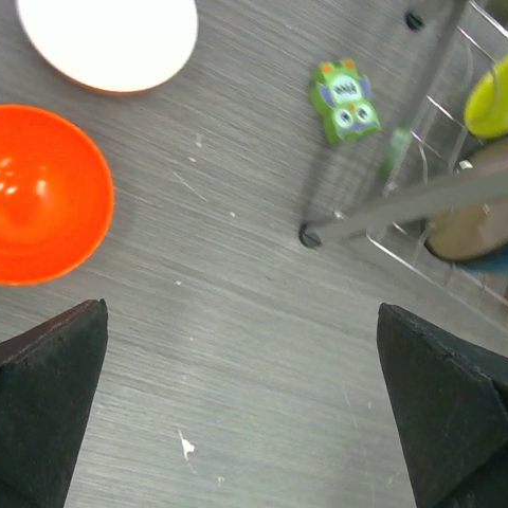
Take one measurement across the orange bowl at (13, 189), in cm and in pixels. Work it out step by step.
Physical size ≈ 11.2 cm
Edges: (12, 105), (12, 284)
Size in the image = 284 - 105 = 179 px
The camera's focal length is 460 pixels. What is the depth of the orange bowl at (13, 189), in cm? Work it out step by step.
Depth = focal length · physical size / size in the image = 460 · 11.2 / 179 = 28.8 cm
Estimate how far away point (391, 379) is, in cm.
13.3
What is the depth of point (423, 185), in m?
0.268
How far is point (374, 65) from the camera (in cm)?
44.7
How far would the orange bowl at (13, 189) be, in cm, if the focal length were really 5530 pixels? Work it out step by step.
Depth = focal length · physical size / size in the image = 5530 · 11.2 / 179 = 346.0 cm
